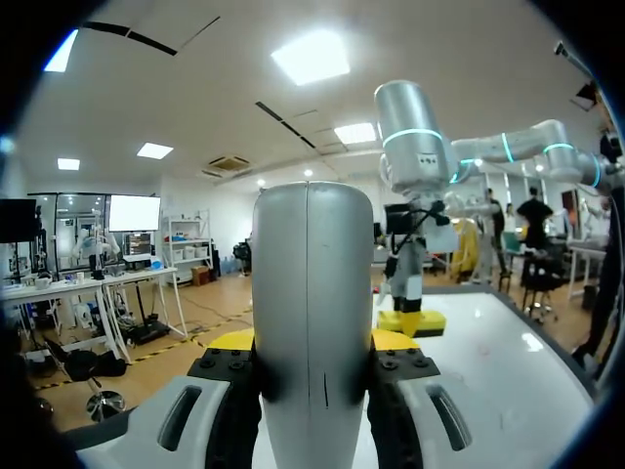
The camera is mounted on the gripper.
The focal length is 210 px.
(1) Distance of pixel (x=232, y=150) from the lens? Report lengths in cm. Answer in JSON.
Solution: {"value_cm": 334.1}
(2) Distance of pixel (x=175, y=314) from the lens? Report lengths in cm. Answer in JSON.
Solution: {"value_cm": 225.3}
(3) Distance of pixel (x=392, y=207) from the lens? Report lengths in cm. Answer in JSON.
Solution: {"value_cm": 27.1}
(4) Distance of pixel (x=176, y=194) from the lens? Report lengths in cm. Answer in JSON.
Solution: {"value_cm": 399.0}
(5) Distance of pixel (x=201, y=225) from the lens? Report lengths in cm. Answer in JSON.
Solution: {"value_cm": 458.7}
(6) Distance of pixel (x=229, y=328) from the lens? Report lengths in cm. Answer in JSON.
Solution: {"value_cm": 201.9}
